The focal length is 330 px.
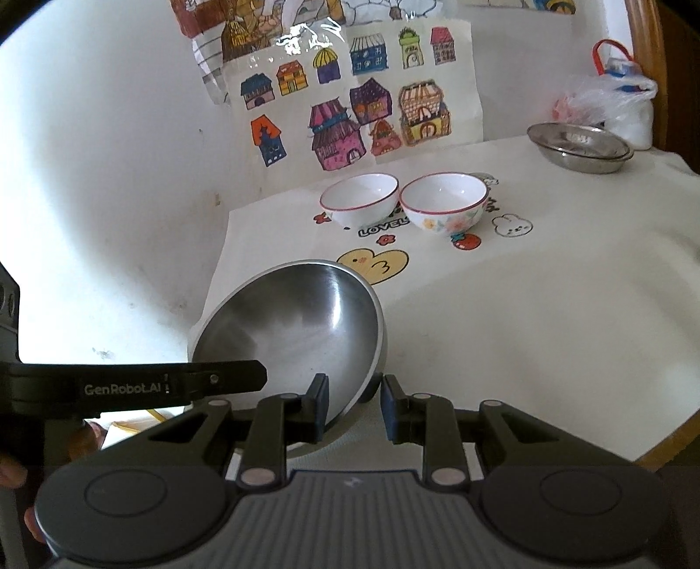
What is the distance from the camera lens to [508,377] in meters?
0.182

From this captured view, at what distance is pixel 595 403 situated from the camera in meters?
0.148

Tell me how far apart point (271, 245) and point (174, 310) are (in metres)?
0.388

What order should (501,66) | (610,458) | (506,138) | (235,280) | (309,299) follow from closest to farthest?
(610,458)
(309,299)
(235,280)
(501,66)
(506,138)

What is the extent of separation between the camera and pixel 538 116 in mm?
435

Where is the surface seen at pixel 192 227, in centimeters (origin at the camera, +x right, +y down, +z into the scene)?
(-28.6, -13.5, 51.1)

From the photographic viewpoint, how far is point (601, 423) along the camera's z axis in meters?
0.138

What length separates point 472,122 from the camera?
1.451 feet

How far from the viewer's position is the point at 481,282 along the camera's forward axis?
0.246m

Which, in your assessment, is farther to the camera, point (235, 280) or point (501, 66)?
point (501, 66)

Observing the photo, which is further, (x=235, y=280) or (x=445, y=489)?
(x=235, y=280)

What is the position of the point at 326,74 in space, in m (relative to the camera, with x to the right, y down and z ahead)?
(-0.040, -0.330, 0.379)

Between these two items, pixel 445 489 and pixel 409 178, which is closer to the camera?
pixel 445 489

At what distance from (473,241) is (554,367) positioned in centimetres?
14.8

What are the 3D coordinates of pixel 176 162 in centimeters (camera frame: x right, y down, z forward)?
(-28.6, -22.8, 43.0)

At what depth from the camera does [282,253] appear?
357mm

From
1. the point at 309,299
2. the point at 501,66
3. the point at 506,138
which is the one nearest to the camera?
the point at 309,299

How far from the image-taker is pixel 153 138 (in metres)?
0.392

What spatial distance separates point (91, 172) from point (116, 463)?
605 mm

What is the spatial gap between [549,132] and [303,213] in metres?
0.400

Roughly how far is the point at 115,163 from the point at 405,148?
492 millimetres

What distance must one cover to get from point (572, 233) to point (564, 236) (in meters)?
0.011

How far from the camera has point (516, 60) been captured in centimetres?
37.1
